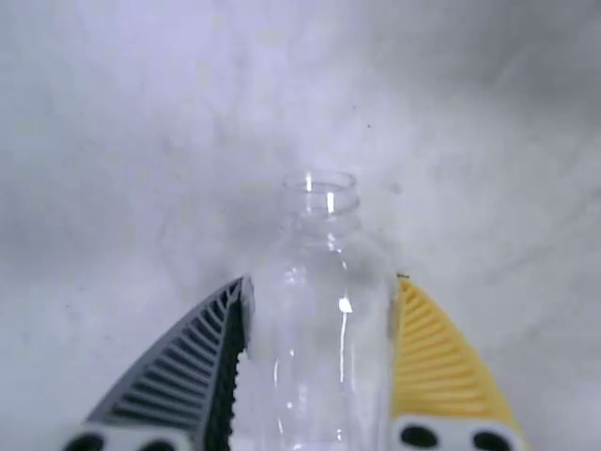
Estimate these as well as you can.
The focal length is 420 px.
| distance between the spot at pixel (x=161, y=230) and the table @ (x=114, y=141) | 1.2 inches. |
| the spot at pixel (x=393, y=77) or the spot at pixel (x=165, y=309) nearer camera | The spot at pixel (x=393, y=77). |
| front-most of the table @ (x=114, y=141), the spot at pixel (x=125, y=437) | The spot at pixel (x=125, y=437). |
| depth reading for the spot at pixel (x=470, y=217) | 5.0 inches. |
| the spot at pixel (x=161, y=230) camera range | 5.3 inches. |
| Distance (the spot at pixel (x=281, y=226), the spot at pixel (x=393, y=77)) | 2.1 inches. |
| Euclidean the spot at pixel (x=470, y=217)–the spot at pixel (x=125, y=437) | 4.2 inches. |
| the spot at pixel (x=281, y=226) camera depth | 5.2 inches. |
